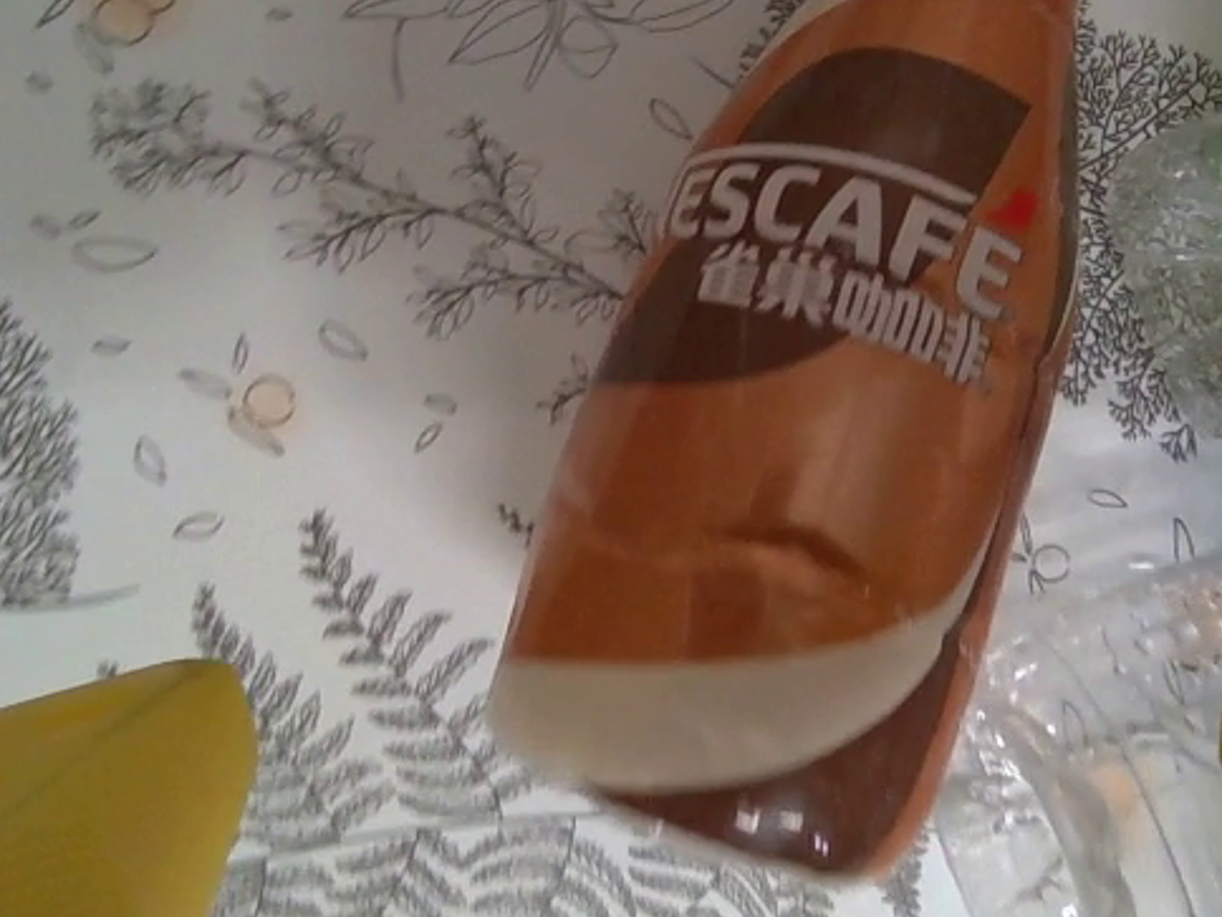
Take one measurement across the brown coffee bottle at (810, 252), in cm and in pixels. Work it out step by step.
Real size ≈ 5.2 cm
Edges: (669, 205), (1069, 339)
Apparent size = √((1069 - 669)² + (339 - 205)²) = 422 px
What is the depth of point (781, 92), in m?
0.120
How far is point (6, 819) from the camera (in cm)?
6.3
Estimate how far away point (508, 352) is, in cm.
15.7
